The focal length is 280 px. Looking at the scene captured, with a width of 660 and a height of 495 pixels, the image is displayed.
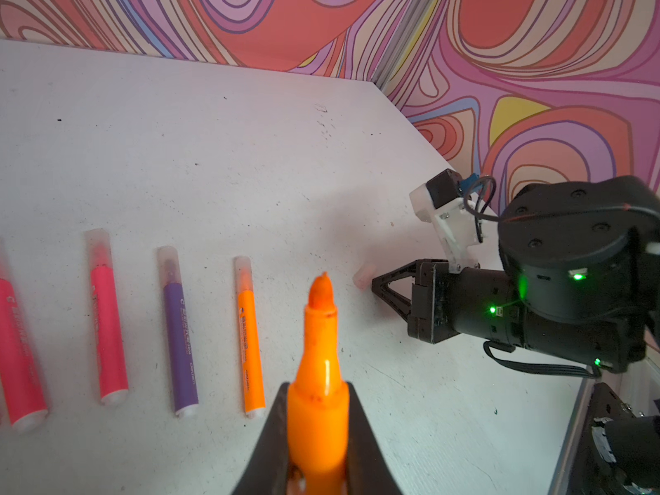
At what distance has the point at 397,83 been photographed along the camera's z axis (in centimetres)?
78.7

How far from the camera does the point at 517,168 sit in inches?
24.93

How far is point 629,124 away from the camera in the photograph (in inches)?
19.79

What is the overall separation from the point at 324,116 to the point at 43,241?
1.517 feet

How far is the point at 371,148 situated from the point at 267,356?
0.424 m

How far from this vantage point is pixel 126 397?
0.186 metres

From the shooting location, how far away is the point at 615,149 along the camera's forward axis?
0.521 m

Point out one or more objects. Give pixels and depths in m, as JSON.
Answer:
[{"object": "uncapped orange pen", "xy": [319, 343], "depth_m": 0.069}]

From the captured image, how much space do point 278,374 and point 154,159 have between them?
0.263 m

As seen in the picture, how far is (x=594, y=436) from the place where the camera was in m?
0.359

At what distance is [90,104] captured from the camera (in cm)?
30.7

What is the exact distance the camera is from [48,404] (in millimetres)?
166

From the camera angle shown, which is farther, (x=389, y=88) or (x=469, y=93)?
(x=389, y=88)

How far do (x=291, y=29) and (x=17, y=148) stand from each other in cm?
49.9

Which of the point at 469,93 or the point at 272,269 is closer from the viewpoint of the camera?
the point at 272,269

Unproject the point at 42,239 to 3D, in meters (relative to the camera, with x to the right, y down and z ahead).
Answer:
(-0.237, -0.006, 0.212)

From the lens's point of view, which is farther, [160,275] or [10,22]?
[10,22]

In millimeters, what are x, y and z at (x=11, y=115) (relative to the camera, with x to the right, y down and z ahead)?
(-321, -124, 255)
